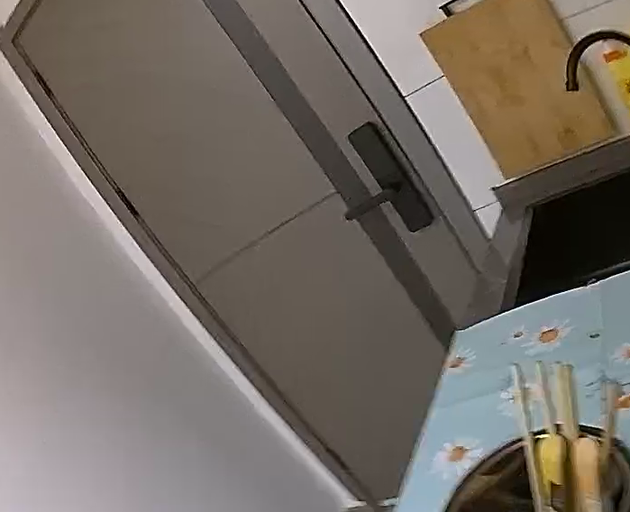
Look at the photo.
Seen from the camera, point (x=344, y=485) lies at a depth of 1.901 metres.
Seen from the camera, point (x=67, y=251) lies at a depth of 1.555 metres.
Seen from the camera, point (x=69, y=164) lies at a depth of 1.633 metres.
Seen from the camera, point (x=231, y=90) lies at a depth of 1.336 metres.
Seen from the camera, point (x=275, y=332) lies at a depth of 1.662 metres.
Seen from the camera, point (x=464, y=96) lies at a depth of 1.081 metres.
